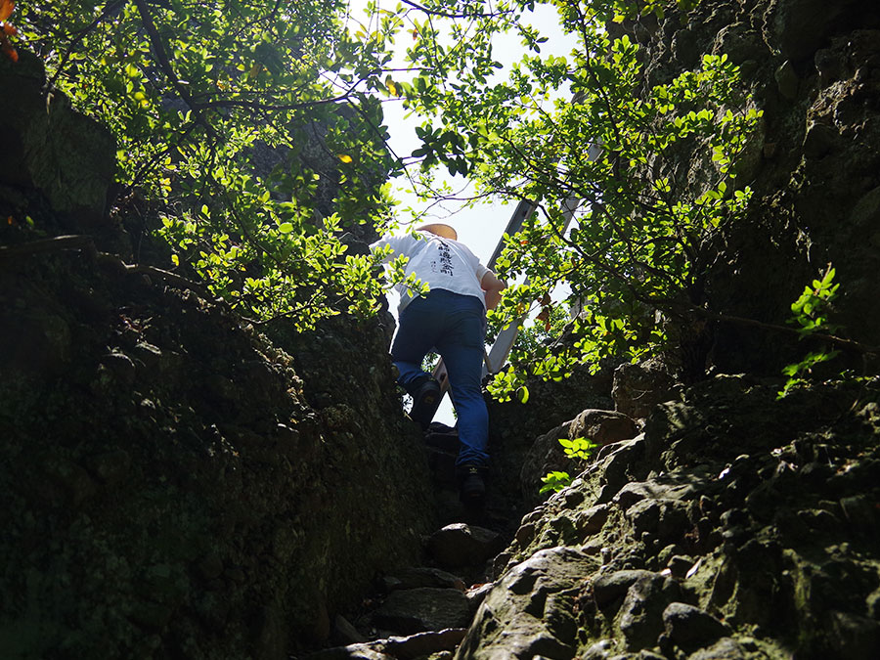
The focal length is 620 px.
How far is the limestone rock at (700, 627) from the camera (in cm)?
150.2
